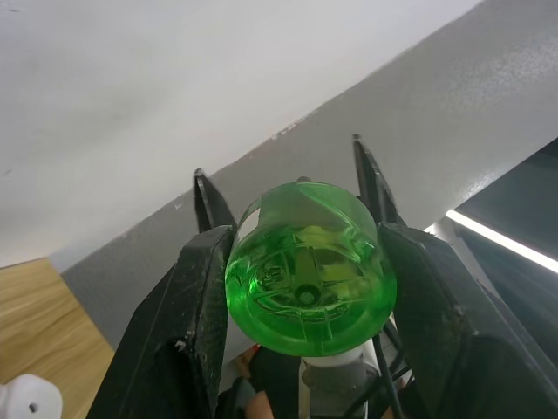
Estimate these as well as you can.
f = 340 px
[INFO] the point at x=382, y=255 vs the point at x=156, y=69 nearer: The point at x=382, y=255.
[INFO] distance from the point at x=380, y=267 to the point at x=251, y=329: 0.036 m.
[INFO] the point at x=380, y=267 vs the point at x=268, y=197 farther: The point at x=268, y=197.
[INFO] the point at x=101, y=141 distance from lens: 0.252 m.
